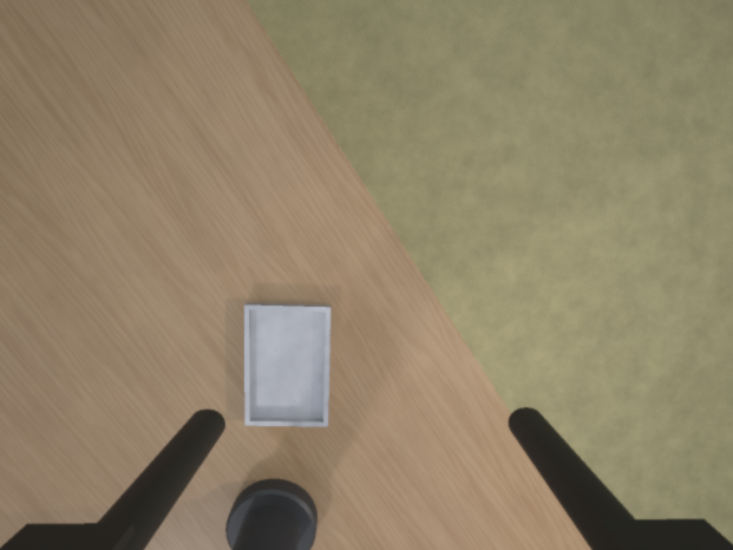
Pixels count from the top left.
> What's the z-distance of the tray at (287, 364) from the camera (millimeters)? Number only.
411
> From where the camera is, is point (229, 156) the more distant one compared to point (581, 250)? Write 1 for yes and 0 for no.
0
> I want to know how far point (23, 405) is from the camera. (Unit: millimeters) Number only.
412
